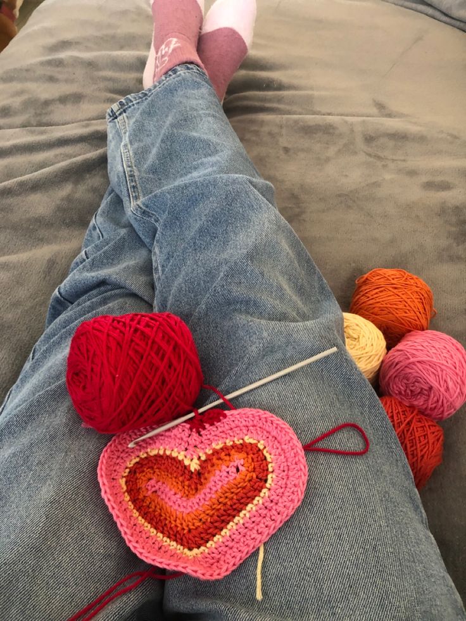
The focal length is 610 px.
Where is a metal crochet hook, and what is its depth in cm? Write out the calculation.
Pixel: (234, 394)
Edge pixels: (128, 445), (337, 349)
Size in the image = sqrt((337 - 128)**2 + (445 - 349)**2) = 230 px
Real size ~ 15.2 cm
Depth = focal length * real size / size in the image = 610 * 15.2 / 230 = 40.3 cm
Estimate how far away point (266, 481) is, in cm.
36.7
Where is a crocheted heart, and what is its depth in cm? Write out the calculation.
Pixel: (204, 489)
Edge pixels: (111, 511), (305, 464)
Size in the image = sqrt((305 - 111)**2 + (511 - 464)**2) = 200 px
Real size ~ 12.1 cm
Depth = focal length * real size / size in the image = 610 * 12.1 / 200 = 36.9 cm
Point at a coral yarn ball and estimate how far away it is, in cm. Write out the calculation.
Pixel: (132, 371)
Edge pixels: (66, 385), (198, 357)
Size in the image = sqrt((198 - 66)**2 + (385 - 357)**2) = 135 px
Real size ~ 8.1 cm
Depth = focal length * real size / size in the image = 610 * 8.1 / 135 = 36.6 cm
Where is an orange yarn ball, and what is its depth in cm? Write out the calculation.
Pixel: (416, 439)
Edge pixels: (394, 397), (432, 471)
Size in the image = sqrt((432 - 394)**2 + (471 - 397)**2) = 83 px
Real size ~ 6.3 cm
Depth = focal length * real size / size in the image = 610 * 6.3 / 83 = 46.3 cm
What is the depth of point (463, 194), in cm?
62.2
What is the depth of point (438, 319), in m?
0.540
